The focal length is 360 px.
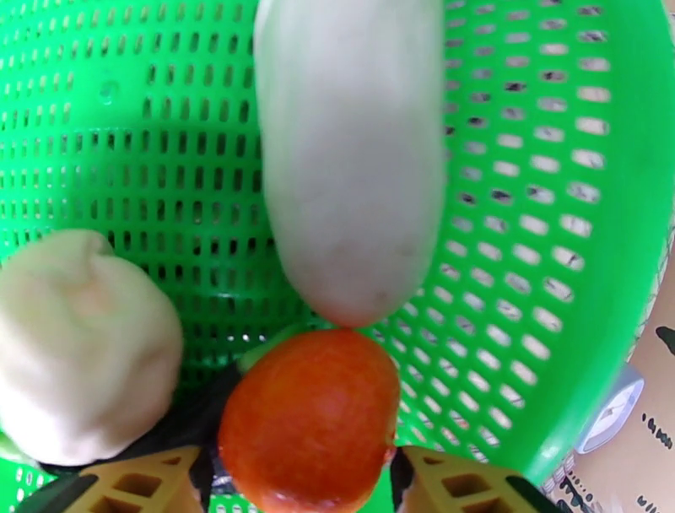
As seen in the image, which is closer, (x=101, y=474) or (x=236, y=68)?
(x=101, y=474)

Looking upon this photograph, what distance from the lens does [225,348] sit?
15.1 centimetres

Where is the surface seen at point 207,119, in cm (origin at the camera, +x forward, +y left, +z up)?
(11.1, 3.7, 4.9)

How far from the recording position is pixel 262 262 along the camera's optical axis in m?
0.14

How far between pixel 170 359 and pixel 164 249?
1.66 inches

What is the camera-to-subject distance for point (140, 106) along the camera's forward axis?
0.10 m

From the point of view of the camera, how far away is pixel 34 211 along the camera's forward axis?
105mm

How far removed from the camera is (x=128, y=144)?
4.28 inches

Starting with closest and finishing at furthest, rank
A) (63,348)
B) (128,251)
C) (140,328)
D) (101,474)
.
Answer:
(101,474), (63,348), (140,328), (128,251)

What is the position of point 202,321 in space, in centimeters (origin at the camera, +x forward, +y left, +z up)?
(14.3, 4.7, -2.5)

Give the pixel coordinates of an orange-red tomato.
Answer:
(311, 422)

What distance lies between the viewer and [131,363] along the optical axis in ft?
0.31

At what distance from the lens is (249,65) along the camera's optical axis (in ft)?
0.35

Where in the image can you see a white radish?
(351, 160)

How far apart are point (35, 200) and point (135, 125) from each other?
0.05 m

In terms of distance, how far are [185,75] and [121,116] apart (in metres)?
0.03

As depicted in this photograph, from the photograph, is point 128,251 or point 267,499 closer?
point 267,499

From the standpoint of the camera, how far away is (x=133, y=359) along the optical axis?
0.315ft

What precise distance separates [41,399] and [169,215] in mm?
80
